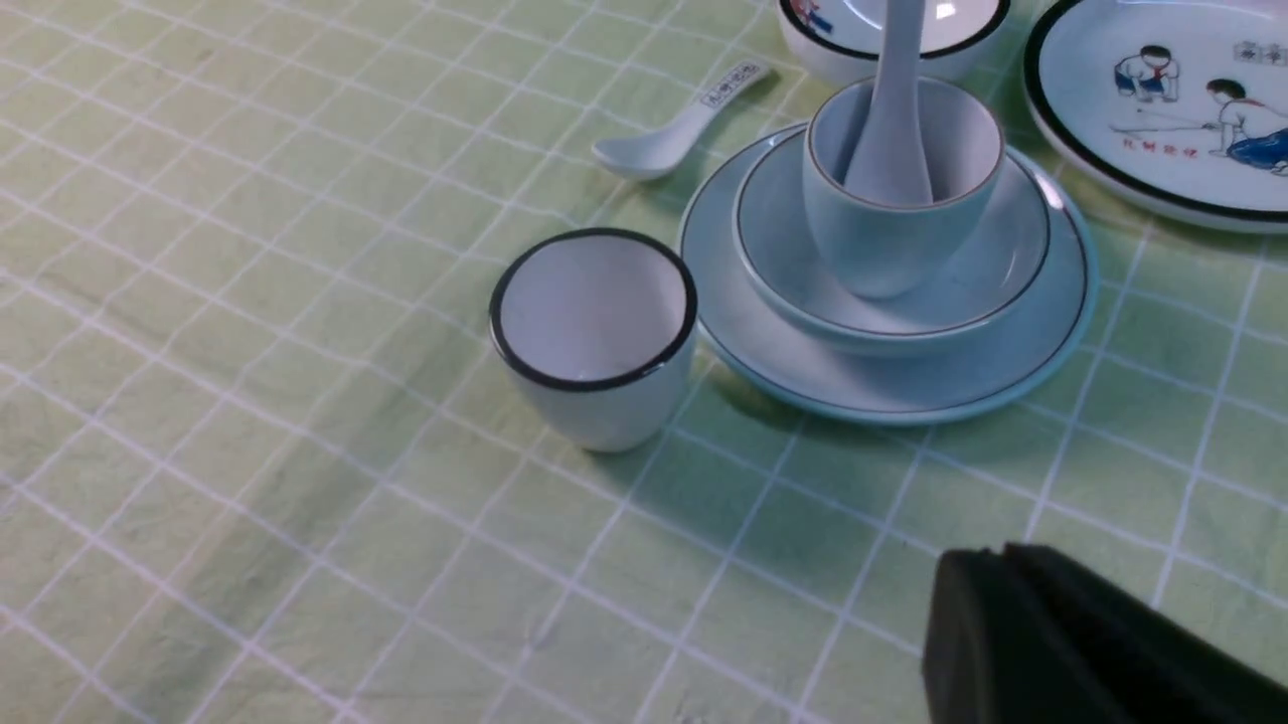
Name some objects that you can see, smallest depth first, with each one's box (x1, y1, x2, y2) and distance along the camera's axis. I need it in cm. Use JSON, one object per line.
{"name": "white cup", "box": [802, 77, 1005, 299], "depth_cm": 35.9}
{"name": "white spoon", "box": [843, 0, 933, 206], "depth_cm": 36.7}
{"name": "white cup", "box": [489, 228, 697, 452], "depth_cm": 37.4}
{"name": "white plate", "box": [734, 132, 1051, 356], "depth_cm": 37.8}
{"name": "white plate", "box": [680, 126, 1099, 425], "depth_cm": 37.9}
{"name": "white plate", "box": [1024, 0, 1288, 233], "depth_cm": 46.6}
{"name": "white spoon", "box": [593, 60, 770, 180], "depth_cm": 47.4}

